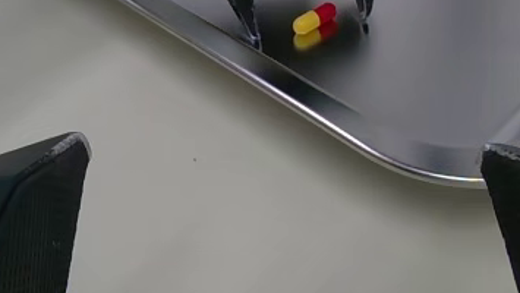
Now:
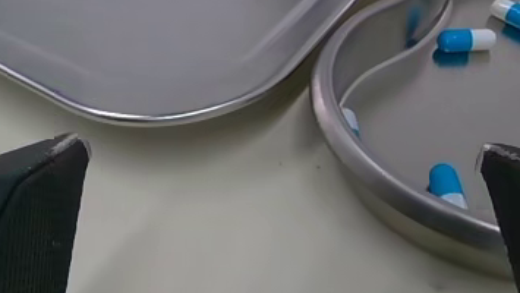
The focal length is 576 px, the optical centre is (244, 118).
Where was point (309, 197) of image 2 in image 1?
out of view
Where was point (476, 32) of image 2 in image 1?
out of view
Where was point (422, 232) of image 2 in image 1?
out of view
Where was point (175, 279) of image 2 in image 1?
out of view
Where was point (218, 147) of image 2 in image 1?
hidden
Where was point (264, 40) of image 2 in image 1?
out of view
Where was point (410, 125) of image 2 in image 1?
out of view
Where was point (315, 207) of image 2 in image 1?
out of view
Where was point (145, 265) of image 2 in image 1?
out of view
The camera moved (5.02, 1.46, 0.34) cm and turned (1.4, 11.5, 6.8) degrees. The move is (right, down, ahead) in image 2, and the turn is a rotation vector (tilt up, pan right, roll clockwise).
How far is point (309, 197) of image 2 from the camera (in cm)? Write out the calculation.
Same point in image 1: out of view, so can't triangulate
Depth ≈ 15.8 cm
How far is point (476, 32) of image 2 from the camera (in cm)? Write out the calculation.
Same point in image 1: out of view, so can't triangulate
Depth ≈ 19.5 cm
